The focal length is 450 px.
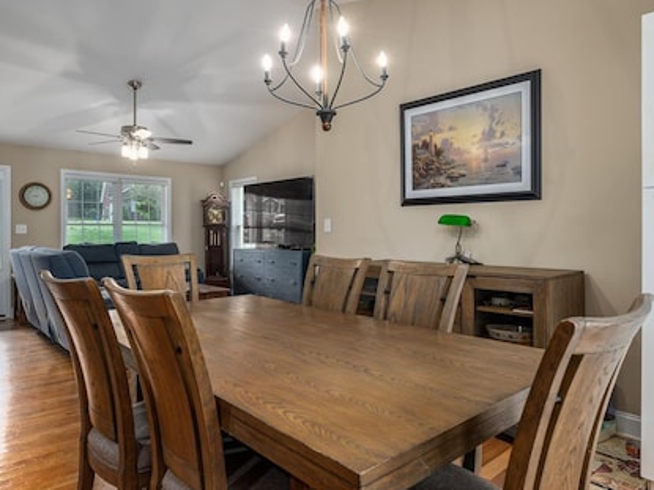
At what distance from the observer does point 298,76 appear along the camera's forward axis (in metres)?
4.92

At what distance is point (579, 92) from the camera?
2.70m

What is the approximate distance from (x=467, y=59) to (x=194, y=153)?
4.92 m

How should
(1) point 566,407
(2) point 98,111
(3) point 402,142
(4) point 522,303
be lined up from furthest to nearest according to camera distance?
1. (2) point 98,111
2. (3) point 402,142
3. (4) point 522,303
4. (1) point 566,407

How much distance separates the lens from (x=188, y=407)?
107 centimetres

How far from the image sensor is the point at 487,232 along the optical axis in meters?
3.20

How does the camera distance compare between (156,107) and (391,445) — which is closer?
(391,445)

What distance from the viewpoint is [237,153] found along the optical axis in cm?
728

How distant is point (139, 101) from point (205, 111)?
0.82m

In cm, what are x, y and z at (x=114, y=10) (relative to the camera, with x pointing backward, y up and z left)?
(-349, 185, 167)

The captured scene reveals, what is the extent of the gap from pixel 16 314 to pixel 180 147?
3.11 meters

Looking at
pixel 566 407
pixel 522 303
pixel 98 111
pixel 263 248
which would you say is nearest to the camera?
pixel 566 407

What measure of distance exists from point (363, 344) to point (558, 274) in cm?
154

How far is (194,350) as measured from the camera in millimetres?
1006

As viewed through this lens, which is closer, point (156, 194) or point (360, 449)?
point (360, 449)

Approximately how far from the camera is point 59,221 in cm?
634

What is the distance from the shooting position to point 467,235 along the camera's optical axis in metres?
3.32

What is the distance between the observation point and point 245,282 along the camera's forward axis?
653 cm

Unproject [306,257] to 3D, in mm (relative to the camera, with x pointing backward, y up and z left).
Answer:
(-5565, -152, 252)

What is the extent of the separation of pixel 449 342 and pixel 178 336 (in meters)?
1.02

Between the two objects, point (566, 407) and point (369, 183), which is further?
point (369, 183)

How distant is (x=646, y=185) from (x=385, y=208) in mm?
2148

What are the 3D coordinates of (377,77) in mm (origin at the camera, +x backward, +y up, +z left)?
(-3924, 1472, -444)
